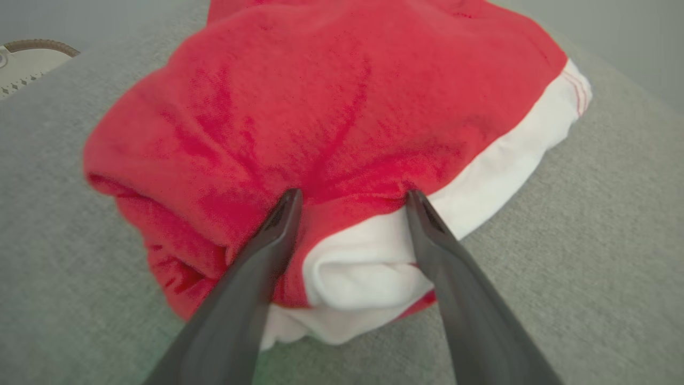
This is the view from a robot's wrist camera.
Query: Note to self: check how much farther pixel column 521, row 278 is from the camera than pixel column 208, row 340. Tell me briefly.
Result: Close to 4.6 centimetres.
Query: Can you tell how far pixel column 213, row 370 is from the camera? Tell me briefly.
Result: Close to 5.2 centimetres.
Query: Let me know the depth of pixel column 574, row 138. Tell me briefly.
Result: Looks like 14.5 centimetres.
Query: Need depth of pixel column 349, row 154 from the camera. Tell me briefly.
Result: 10.1 centimetres, roughly.
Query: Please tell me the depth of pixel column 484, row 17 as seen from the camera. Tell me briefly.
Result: It's roughly 13.8 centimetres from the lens.
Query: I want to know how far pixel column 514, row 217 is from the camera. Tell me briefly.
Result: 11.3 centimetres, roughly.
